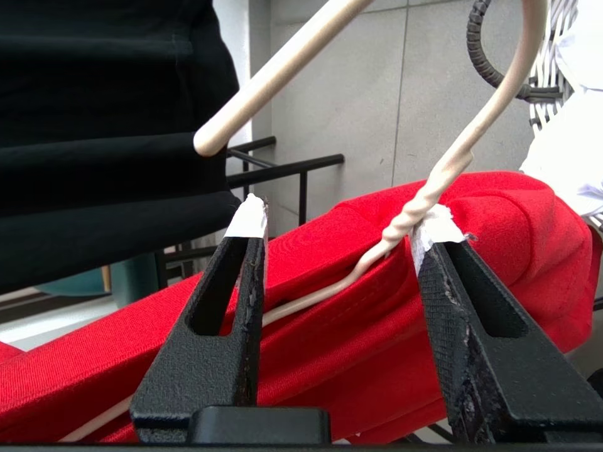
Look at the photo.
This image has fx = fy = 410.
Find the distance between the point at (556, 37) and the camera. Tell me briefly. Looks like 40.0 centimeters.
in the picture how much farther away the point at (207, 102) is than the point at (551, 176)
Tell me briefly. My estimate is 13.4 centimeters.
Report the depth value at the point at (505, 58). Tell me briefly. It's about 81.6 centimeters away.
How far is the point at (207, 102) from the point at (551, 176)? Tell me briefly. Around 41.2 centimeters.
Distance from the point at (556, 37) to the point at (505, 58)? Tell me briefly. About 47.1 centimeters apart.
